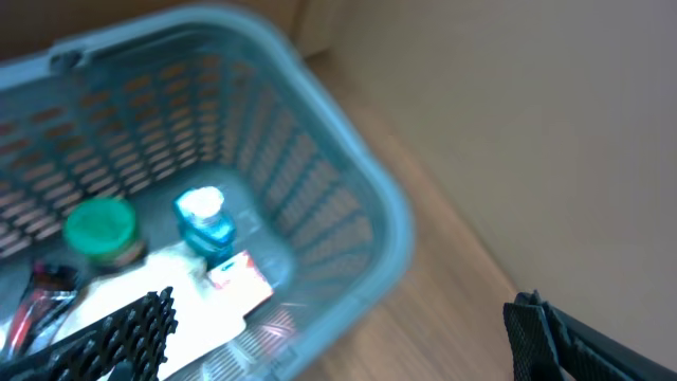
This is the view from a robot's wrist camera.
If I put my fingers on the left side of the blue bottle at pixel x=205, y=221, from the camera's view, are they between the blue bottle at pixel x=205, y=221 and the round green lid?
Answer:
Yes
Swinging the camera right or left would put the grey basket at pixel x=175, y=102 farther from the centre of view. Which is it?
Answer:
Right
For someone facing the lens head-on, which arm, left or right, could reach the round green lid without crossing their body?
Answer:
Right
